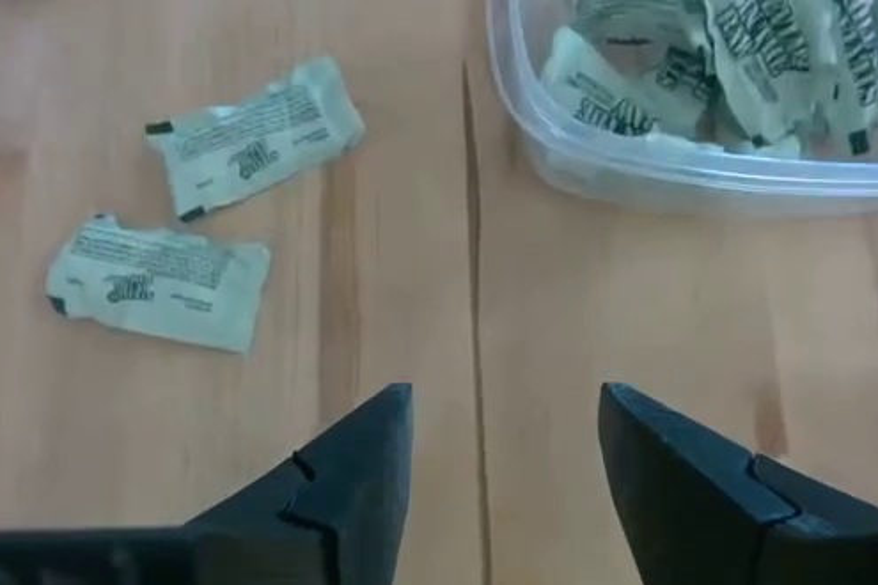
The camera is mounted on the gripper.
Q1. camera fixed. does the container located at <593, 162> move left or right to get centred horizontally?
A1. Left

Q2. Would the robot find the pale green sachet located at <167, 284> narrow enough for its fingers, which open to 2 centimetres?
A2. No

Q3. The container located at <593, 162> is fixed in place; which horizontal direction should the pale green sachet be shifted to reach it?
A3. Right

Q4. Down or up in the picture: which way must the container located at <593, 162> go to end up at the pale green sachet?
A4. Down

